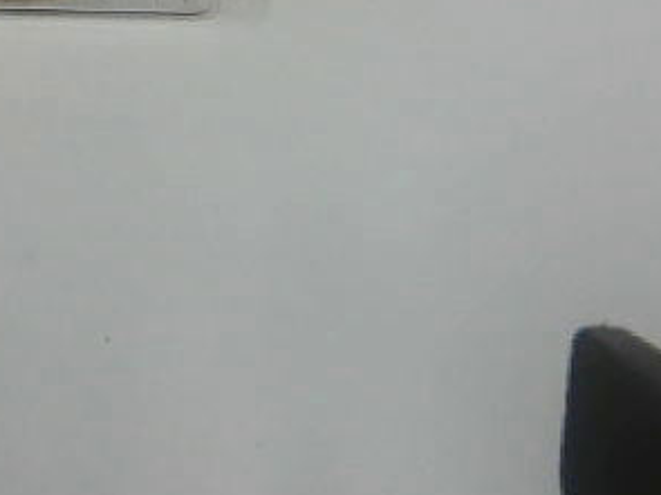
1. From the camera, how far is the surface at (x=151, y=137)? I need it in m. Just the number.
0.392
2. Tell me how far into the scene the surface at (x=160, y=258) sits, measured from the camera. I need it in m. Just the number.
0.369
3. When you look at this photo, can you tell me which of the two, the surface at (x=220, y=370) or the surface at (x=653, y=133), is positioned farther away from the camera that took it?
surface at (x=653, y=133)
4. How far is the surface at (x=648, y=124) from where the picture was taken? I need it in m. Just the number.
0.414
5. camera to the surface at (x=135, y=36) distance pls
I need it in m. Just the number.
0.414
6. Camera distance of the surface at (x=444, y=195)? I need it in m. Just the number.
0.392
